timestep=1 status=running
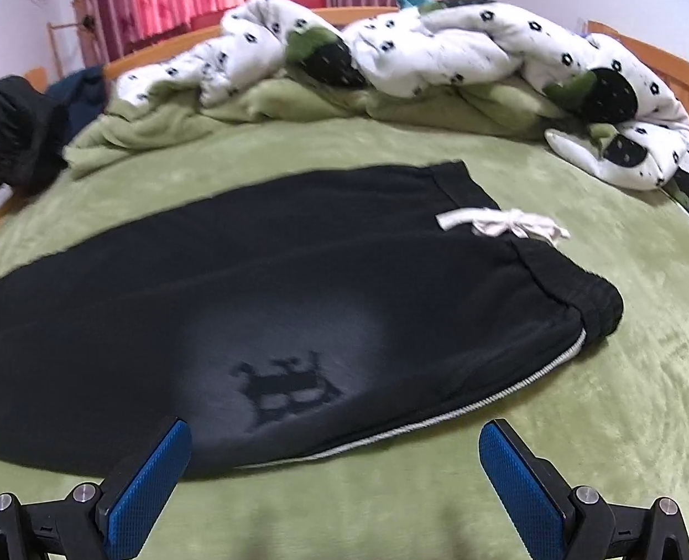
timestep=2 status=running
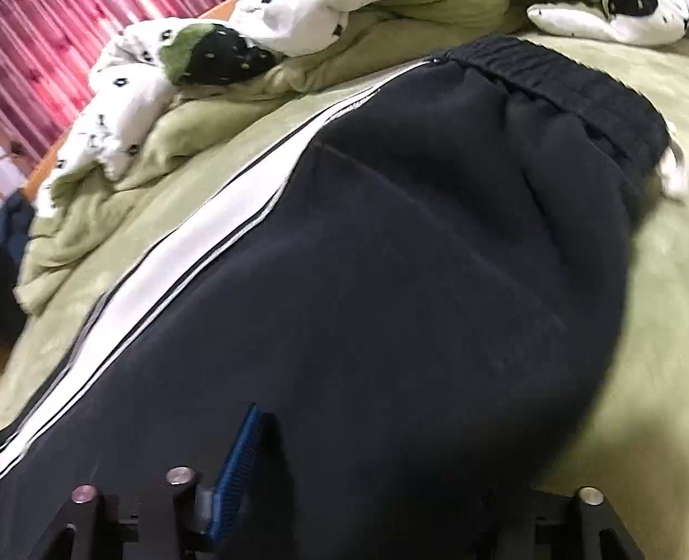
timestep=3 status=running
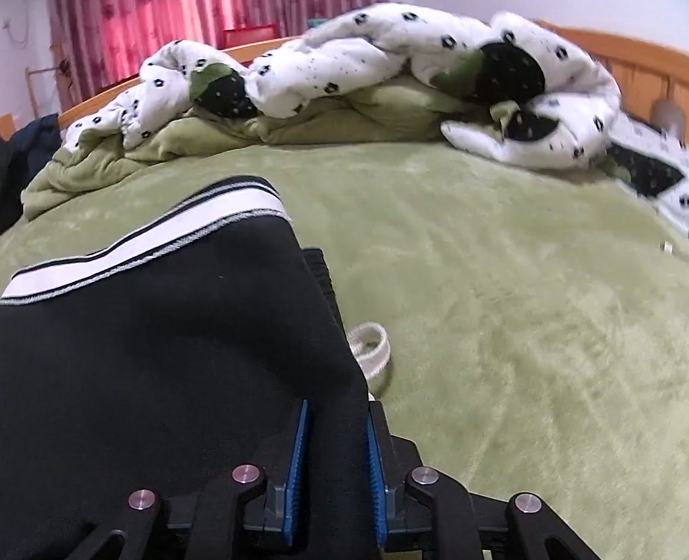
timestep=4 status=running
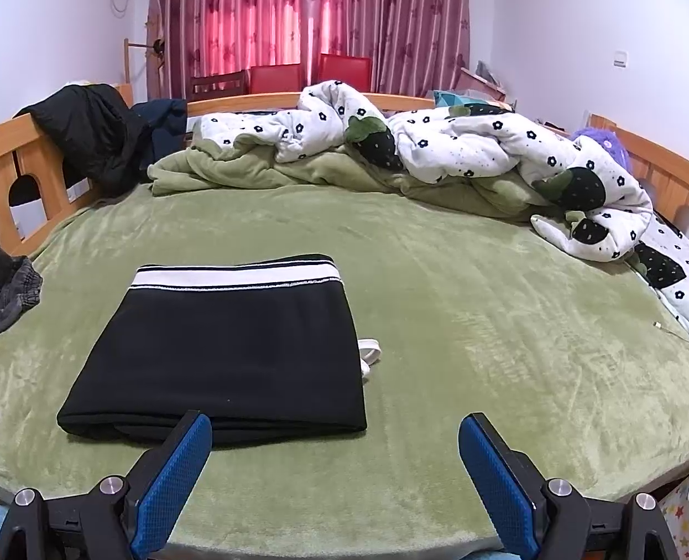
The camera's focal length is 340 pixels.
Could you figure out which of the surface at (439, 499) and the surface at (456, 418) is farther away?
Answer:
surface at (456, 418)
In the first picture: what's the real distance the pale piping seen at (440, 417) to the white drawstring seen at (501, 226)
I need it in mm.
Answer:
206
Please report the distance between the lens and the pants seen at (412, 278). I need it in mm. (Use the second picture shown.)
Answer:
111
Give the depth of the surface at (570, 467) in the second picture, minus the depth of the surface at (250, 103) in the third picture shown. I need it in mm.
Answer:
-533
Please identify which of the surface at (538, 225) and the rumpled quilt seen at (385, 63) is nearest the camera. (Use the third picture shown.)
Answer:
surface at (538, 225)
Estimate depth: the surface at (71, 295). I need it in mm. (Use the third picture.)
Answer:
178
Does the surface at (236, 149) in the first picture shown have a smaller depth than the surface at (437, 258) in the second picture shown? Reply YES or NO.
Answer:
NO
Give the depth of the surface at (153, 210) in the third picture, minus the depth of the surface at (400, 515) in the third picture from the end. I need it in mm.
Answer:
367
